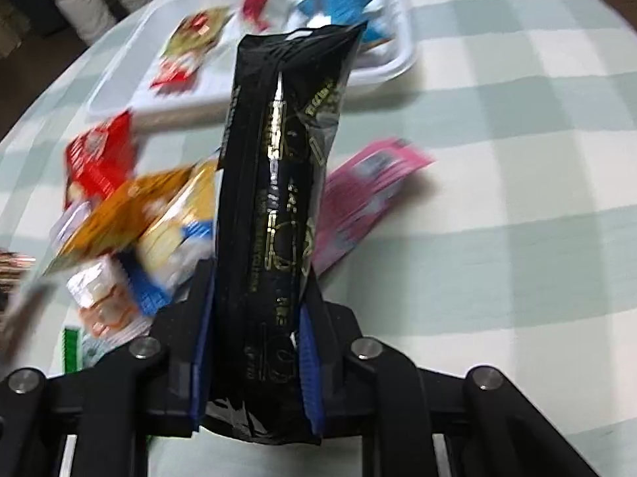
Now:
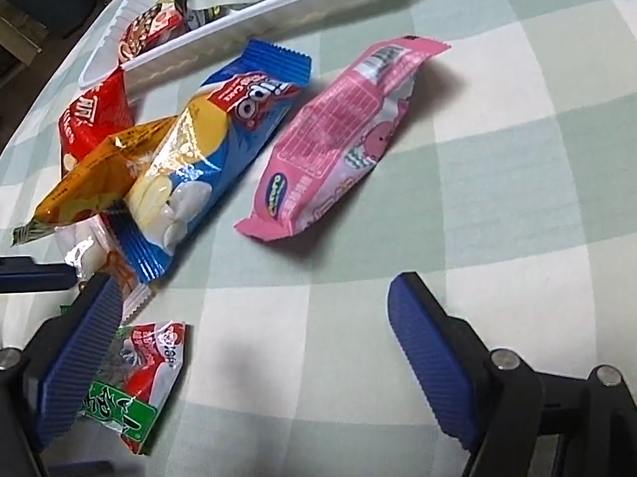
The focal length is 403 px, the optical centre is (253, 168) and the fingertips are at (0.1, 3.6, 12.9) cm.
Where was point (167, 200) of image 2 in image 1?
[176, 249]
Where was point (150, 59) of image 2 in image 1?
[162, 107]
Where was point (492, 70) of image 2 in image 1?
[463, 179]
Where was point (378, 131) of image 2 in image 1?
[363, 220]
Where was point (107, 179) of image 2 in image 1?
[127, 221]
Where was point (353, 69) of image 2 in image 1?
[351, 165]
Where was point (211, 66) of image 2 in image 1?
[216, 127]
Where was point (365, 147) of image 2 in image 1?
[350, 231]
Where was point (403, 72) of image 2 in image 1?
[393, 177]
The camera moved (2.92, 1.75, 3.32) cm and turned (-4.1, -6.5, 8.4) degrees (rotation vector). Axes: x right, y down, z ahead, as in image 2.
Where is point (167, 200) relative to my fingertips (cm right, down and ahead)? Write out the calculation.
Match in image 1: (176, 249)
Lens distortion: small
Corrected for the turn = (176, 249) rotated by (4.1, 6.5, -8.4) degrees = (233, 225)
Disparity in x = 233 - 167 = 66 px
Pixels from centre = 233 - 253 = -20 px
Depth = (focal length * move right - pixels from centre * move ahead) / disparity = (403 * 2.92 - (-20) * 3.32) / 66 = (1176.76 - (-66.4)) / 66 = 1243.16 / 66 = 18.8 cm
Right of the camera = (x - centre x) * depth / focal length = (167 - 253) * 18.8 / 403 = -4.0 cm
Down from the camera = (y - centre y) * depth / focal length = (200 - 168) * 18.8 / 403 = 1.5 cm
Offset = (right, down, depth) - fingertips = (-4.0, 1.5, 18.8) - (0.1, 3.6, 12.9) = (-4.1, -2.1, 5.9) cm
Between the fingers? no
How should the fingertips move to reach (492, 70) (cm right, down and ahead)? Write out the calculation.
Match in image 1: (463, 179)
Lens distortion: too large to triangulate
Depth by eye: about 15.1 cm
Right of the camera: about 10.5 cm
Down from the camera: about -4.3 cm
Offset = (right, down, depth) - fingertips = (10.5, -4.3, 15.1) - (0.1, 3.6, 12.9) = (10.4, -7.9, 2.2) cm
Between the fingers? no
